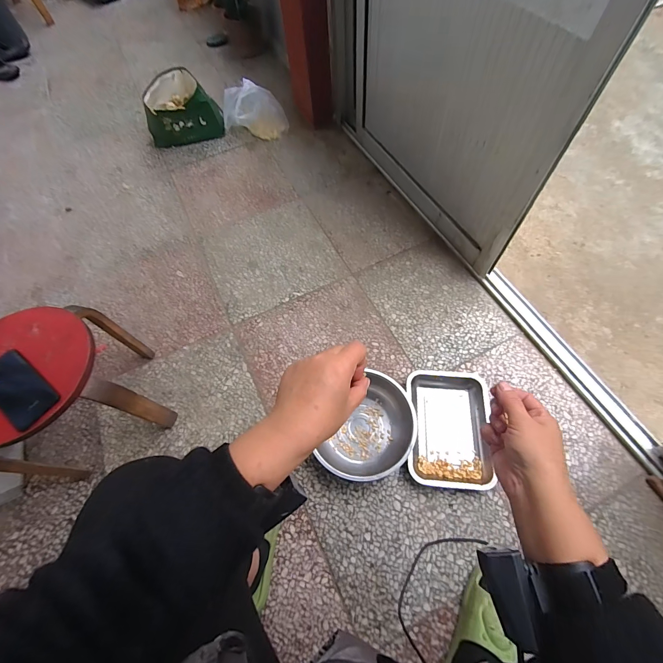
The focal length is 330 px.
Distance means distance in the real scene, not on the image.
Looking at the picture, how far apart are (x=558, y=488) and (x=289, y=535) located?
0.599 m

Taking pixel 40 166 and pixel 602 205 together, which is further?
pixel 40 166

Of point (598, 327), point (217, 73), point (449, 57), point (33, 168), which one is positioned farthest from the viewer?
point (217, 73)

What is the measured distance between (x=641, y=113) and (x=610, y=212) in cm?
72.9

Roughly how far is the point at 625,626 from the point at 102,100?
8.160 feet

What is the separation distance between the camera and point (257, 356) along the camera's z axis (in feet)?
2.999

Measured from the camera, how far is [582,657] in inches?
9.37

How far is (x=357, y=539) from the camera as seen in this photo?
27.68 inches

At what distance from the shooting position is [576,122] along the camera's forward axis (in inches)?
22.11

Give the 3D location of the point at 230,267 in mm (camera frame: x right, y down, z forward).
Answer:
(-334, -211, 1080)

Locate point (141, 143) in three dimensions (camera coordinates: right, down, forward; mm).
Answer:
(-864, -853, 1481)

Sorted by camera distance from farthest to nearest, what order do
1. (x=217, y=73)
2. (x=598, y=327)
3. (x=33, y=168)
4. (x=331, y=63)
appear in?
(x=217, y=73), (x=33, y=168), (x=331, y=63), (x=598, y=327)

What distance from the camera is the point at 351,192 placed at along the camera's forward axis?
120.9 centimetres

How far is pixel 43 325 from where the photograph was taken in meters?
0.645

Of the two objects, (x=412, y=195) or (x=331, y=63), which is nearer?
(x=412, y=195)

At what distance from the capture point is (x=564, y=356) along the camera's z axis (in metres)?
0.868

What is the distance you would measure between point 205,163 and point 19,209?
75.8 centimetres

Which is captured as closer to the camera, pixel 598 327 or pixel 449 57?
pixel 449 57

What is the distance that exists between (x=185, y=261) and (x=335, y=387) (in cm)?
98.8

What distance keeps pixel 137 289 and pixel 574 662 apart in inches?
47.71

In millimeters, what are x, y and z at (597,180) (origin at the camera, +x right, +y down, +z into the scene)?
(1122, -636, 1372)

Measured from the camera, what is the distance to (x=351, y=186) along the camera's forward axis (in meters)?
1.225

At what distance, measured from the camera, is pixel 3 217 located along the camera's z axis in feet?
4.141
